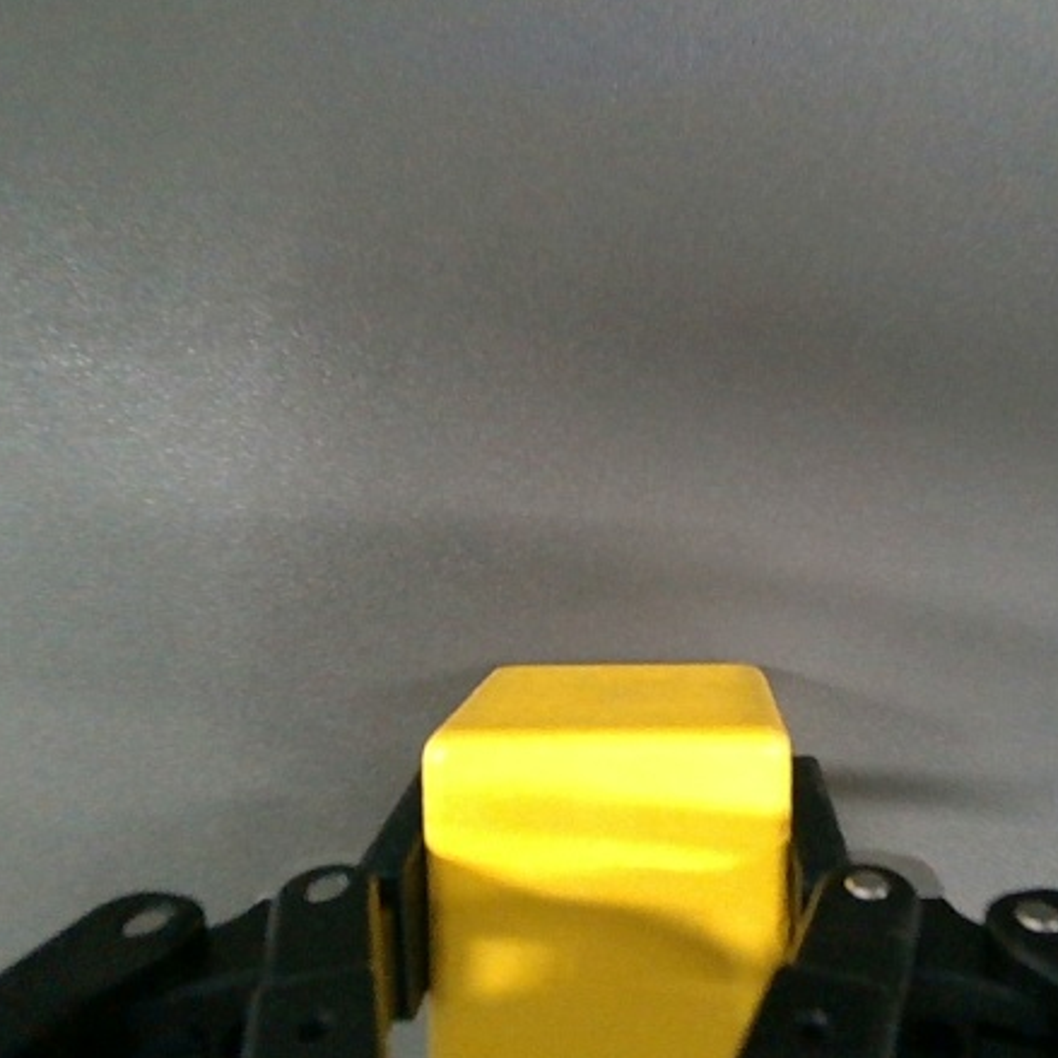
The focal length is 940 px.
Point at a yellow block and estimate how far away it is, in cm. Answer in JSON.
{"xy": [603, 798], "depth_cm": 12.3}
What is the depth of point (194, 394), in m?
0.173
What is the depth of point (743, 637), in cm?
17.5
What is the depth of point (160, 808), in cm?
17.2
